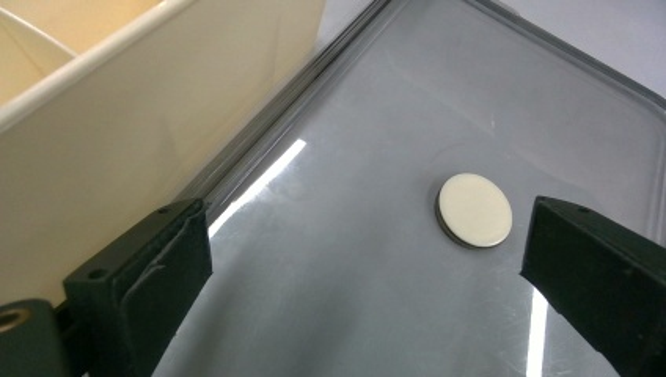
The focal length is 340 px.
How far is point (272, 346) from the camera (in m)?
0.12
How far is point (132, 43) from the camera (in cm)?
7.1
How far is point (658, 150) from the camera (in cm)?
20.0
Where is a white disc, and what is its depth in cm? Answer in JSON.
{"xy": [475, 208], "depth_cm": 15.3}
